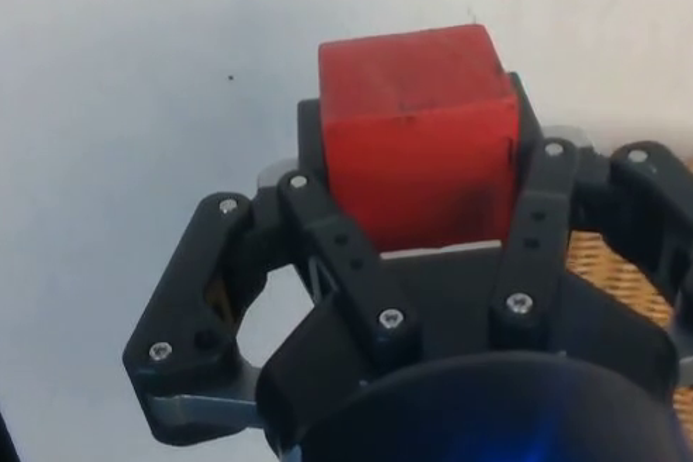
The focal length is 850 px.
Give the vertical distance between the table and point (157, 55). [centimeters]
0.0
